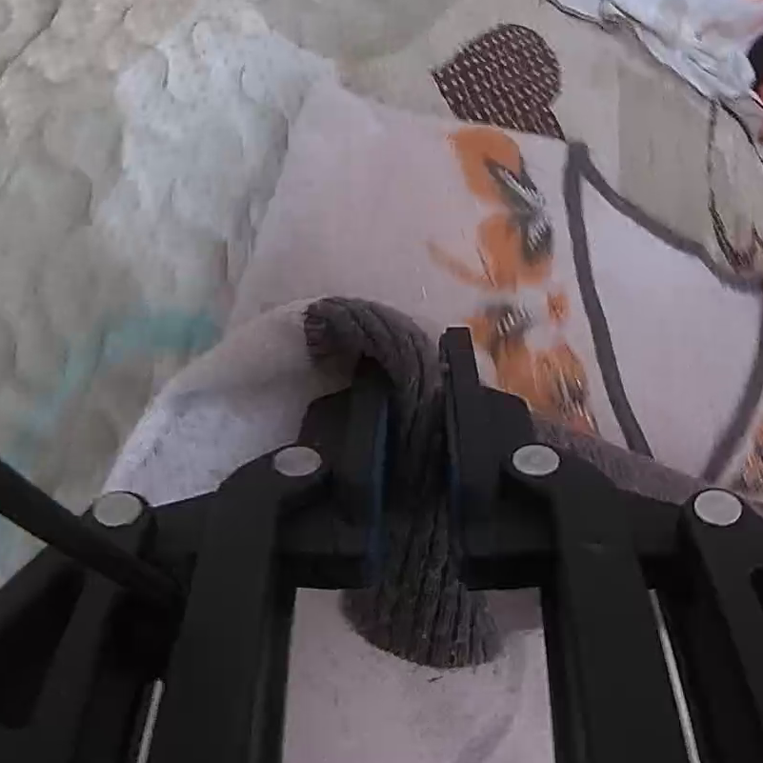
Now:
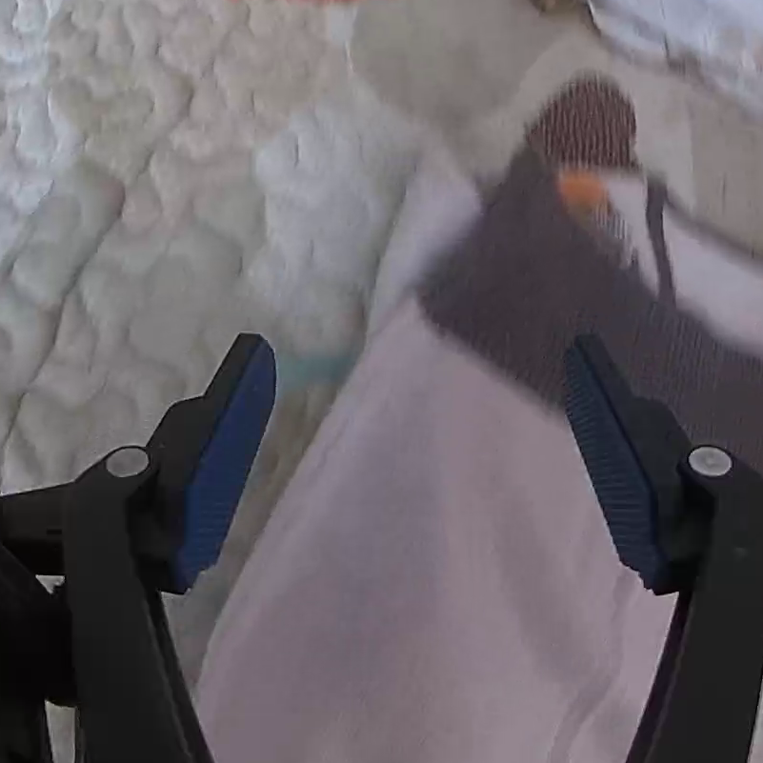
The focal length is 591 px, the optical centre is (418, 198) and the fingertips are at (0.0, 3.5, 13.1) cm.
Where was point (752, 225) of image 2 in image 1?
[678, 203]
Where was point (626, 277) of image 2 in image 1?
[537, 246]
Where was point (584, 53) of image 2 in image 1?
out of view
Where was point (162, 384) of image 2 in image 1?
out of view
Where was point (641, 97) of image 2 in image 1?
[569, 52]
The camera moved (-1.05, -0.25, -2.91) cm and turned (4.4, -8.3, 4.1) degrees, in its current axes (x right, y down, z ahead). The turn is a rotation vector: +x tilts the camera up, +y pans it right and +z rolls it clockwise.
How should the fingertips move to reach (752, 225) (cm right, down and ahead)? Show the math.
In image 1: (678, 203)
Lens distortion: too large to triangulate
Depth by eye ~ 29.3 cm
Right of the camera ~ 18.8 cm
Down from the camera ~ 1.5 cm
Offset = (right, down, depth) - fingertips = (18.8, 1.5, 29.3) - (0.0, 3.5, 13.1) = (18.8, -2.0, 16.2) cm
Between the fingers? no
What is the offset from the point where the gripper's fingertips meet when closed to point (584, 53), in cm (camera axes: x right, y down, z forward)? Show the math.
In image 1: out of view, so can't triangulate
Depth by eye ~ 29.2 cm
Right of the camera ~ 8.6 cm
Down from the camera ~ -7.5 cm
Offset = (right, down, depth) - fingertips = (8.6, -7.5, 29.2) - (0.0, 3.5, 13.1) = (8.6, -11.0, 16.1) cm
Between the fingers? no
